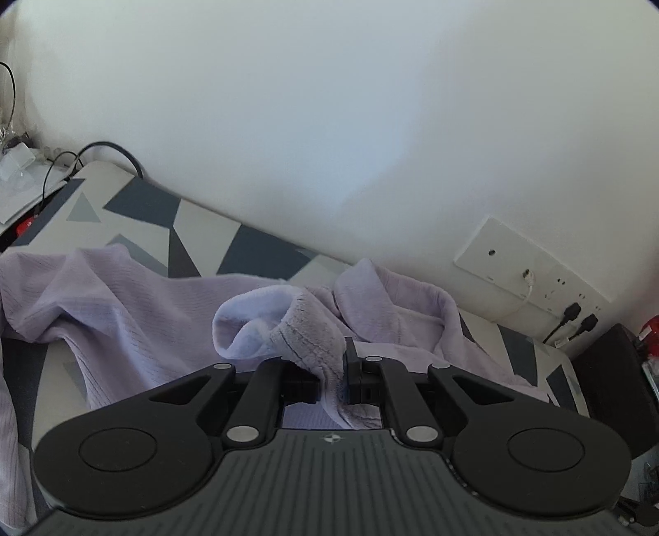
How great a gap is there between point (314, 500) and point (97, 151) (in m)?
0.514

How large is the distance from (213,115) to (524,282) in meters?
0.514

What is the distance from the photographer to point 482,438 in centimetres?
5.4

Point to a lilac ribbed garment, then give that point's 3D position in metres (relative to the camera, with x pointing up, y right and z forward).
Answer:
[103, 305], at (-0.025, -0.169, 0.180)

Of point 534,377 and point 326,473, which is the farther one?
point 534,377

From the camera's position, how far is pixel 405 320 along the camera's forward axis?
0.371 m

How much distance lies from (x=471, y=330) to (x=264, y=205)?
0.348 meters

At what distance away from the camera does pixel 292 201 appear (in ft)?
1.268

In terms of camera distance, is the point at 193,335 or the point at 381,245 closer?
the point at 193,335

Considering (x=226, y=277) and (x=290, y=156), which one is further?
(x=290, y=156)

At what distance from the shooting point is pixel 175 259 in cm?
30.7

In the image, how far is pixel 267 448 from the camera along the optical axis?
5.5 centimetres

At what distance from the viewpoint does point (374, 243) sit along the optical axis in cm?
41.3

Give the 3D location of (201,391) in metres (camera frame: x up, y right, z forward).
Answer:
(-0.034, -0.036, 0.075)

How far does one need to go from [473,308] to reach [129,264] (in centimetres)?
48.1

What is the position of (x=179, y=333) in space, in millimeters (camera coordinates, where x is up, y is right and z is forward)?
(-52, -126, 229)

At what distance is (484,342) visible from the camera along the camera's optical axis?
0.416 m

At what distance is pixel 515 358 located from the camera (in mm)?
417
